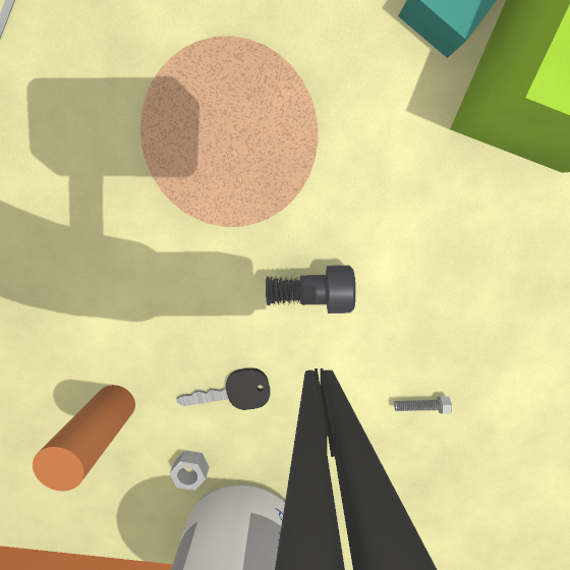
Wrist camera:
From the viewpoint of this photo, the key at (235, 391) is 215 millimeters away.
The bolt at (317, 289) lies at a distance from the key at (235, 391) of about 82 millimeters.
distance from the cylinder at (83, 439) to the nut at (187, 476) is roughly 79 millimeters
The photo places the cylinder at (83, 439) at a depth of 176 millimeters.
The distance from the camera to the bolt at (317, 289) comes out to 181 millimeters.
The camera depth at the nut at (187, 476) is 229 millimeters.
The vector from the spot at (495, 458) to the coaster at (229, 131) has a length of 244 millimeters.
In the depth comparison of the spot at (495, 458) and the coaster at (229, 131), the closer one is the coaster at (229, 131).
